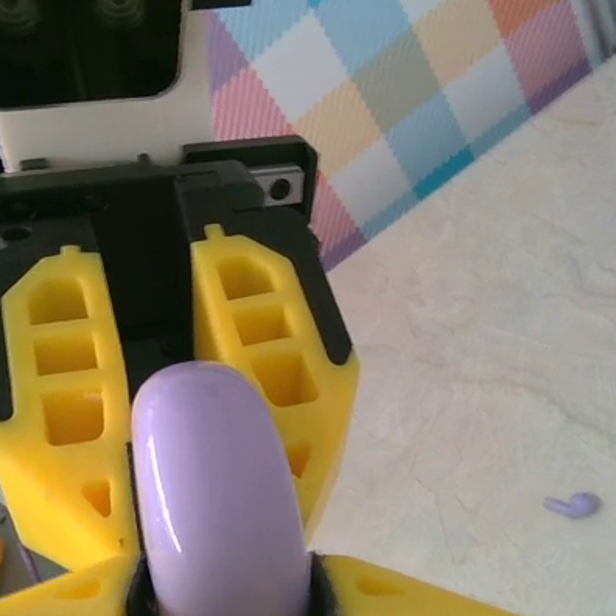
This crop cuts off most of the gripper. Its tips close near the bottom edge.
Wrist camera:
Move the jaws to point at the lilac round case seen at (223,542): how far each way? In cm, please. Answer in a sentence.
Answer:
To aim the arm at the lilac round case, jog it 0.1 cm left and 2.1 cm up.
